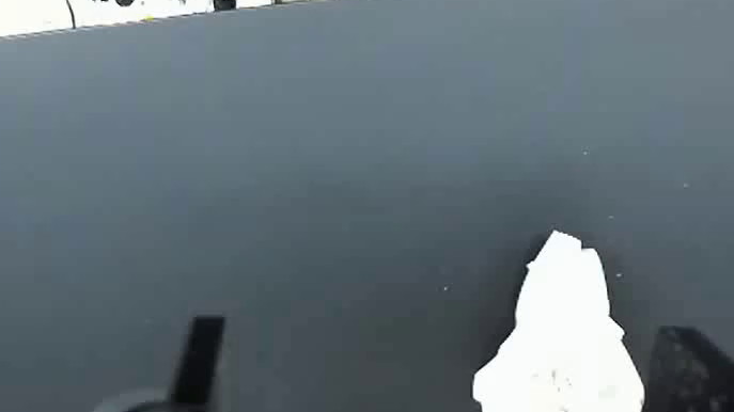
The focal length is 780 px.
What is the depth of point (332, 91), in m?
0.554
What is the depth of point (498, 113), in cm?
53.9
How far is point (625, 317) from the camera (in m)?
0.566
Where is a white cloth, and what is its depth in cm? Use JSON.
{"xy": [559, 383], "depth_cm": 54.6}
